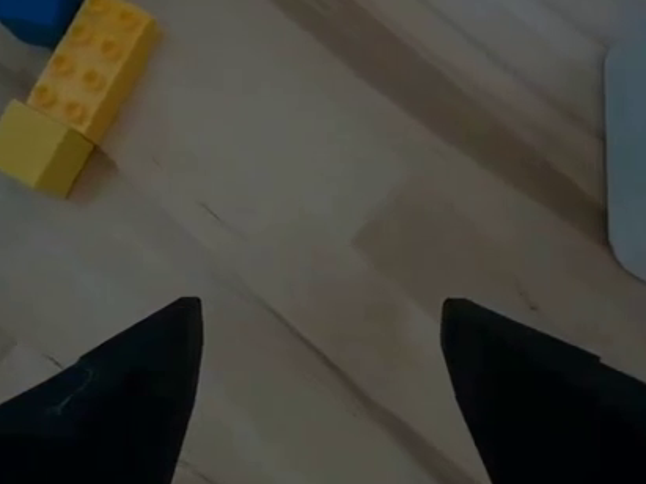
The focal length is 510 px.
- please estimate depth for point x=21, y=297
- 229 mm
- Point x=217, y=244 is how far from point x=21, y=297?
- 97 mm
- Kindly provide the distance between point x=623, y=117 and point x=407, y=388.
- 154 mm
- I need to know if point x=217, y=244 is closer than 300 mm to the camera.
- yes
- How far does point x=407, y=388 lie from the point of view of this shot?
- 238 mm
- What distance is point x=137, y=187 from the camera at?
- 236 mm
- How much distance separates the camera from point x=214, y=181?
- 239 mm
